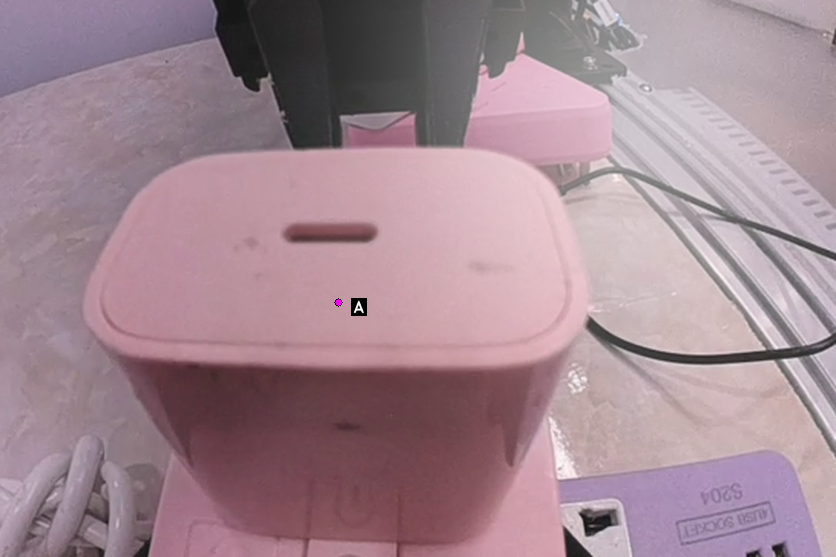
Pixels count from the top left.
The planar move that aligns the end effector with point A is 0 centimetres left and 7 centimetres up.
